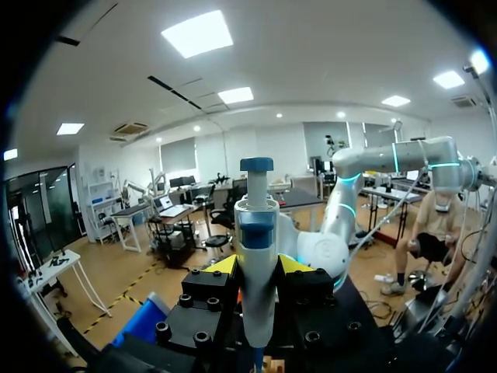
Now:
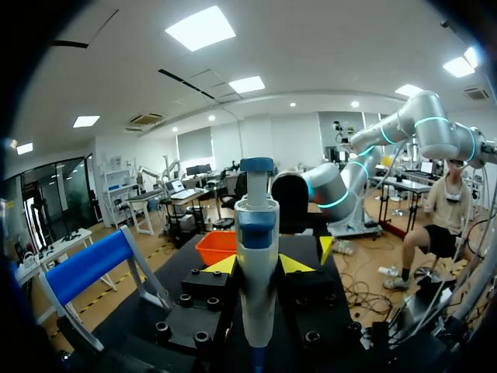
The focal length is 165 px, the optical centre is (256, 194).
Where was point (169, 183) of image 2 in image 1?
[157, 200]
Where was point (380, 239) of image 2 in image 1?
[372, 248]
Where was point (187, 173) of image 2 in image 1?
[170, 185]
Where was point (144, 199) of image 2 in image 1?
[130, 215]
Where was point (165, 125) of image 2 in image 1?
[149, 135]
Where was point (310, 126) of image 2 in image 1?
[295, 136]
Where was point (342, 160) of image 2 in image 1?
[327, 170]
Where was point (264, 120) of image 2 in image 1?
[249, 130]
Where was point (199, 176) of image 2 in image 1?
[183, 188]
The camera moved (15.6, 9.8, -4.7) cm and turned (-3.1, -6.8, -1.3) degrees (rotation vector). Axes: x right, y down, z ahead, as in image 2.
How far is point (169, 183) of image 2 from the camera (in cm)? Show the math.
Match in image 1: (157, 200)
Lens distortion: too large to triangulate
Depth by eye ~ 218.9 cm
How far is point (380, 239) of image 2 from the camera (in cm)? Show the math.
Match in image 1: (372, 248)
Lens distortion: too large to triangulate
Depth by eye ~ 170.2 cm
